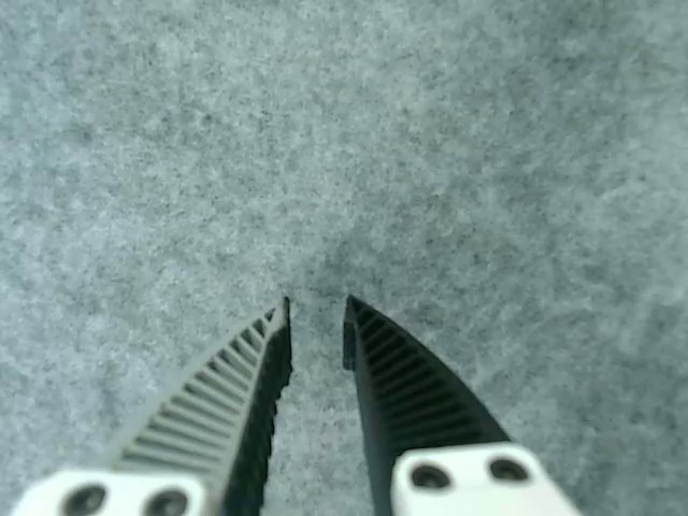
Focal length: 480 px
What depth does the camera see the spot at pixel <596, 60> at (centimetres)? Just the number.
12.4
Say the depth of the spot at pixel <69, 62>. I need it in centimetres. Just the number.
12.3
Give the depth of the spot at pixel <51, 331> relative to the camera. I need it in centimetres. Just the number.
13.2
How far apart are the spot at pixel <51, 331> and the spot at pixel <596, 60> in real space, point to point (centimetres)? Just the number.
16.0
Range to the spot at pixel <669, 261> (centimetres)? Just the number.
13.0
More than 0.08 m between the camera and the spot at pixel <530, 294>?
yep
